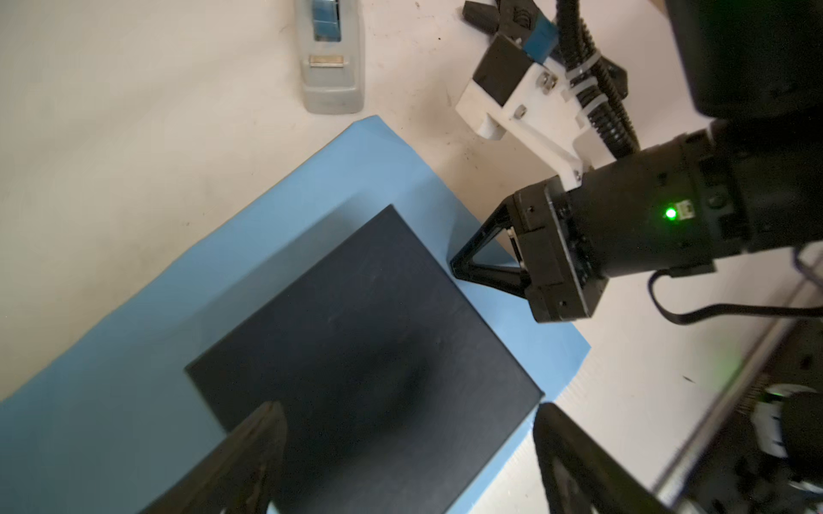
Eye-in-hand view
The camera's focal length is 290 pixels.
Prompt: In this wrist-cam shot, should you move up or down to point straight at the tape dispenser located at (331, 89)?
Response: Up

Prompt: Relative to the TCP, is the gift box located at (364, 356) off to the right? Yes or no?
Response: No

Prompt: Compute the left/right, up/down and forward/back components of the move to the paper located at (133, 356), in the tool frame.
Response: Left: 19.3 cm, down: 6.0 cm, forward: 9.1 cm

